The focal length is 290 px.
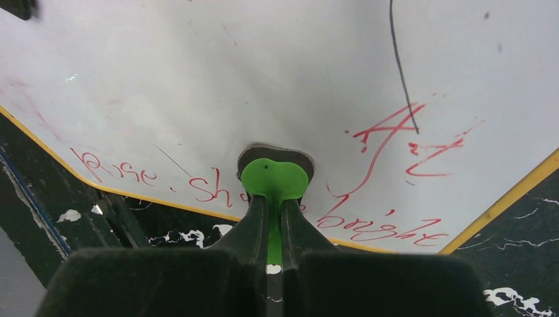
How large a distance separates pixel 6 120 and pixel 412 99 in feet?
1.122

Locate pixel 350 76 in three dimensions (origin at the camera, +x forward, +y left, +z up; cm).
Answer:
(10.8, -2.7, 3.2)

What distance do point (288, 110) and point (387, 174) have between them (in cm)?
6.1

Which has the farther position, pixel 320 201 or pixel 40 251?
pixel 40 251

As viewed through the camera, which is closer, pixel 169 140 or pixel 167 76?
pixel 167 76

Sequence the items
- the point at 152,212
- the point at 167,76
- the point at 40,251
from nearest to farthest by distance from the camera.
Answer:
the point at 167,76 < the point at 152,212 < the point at 40,251

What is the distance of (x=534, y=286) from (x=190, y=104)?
0.913 feet

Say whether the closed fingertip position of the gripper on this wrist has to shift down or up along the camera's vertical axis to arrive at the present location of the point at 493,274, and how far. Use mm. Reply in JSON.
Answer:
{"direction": "down", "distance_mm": 70}

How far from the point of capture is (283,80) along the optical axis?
0.372 ft

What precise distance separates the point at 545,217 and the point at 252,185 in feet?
0.711

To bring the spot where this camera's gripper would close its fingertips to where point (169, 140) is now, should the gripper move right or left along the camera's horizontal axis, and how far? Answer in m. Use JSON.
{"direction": "left", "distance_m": 0.052}

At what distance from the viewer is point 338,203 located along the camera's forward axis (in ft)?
0.532

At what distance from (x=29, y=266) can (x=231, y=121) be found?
0.327 meters

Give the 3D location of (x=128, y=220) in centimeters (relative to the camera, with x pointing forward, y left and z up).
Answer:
(27.1, 14.5, -5.7)

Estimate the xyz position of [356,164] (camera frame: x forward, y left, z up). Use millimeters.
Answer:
(140, -38, -1)

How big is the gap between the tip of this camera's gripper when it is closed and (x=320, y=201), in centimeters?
3.4

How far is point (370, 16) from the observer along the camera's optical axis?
0.301 ft

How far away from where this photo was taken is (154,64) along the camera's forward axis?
12.1cm

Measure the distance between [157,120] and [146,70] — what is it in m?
0.028

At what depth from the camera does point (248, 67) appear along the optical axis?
112mm

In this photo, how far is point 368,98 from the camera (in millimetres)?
114

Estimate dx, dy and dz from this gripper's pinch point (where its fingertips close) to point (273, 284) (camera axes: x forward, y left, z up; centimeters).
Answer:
(10.9, -0.2, -9.3)

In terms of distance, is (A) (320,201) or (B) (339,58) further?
(A) (320,201)

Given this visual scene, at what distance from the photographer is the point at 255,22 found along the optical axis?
0.324 feet

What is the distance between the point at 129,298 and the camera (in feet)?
0.103

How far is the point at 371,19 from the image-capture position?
92 millimetres

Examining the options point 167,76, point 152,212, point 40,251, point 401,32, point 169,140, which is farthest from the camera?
point 40,251
